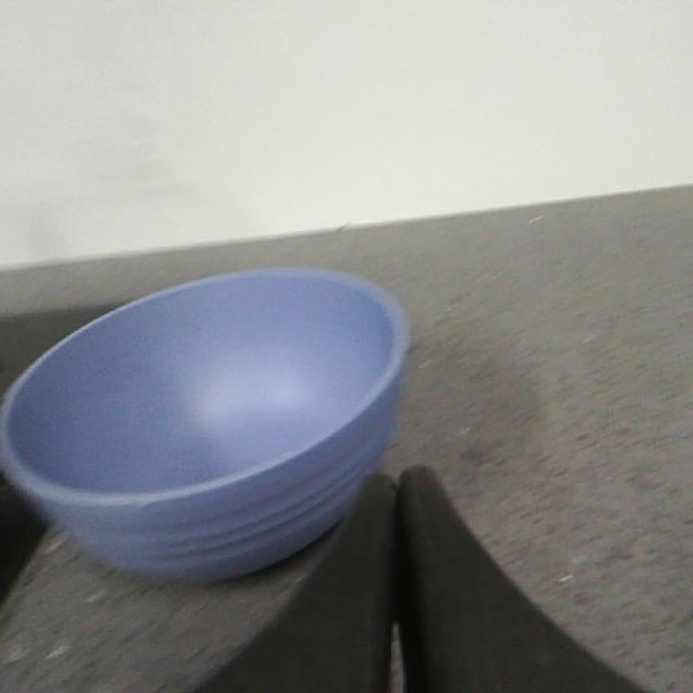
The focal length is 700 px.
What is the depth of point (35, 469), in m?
0.248
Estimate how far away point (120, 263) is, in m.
0.553
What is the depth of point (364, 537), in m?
0.090
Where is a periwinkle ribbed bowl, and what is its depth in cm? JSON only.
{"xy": [211, 422], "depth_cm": 33.5}
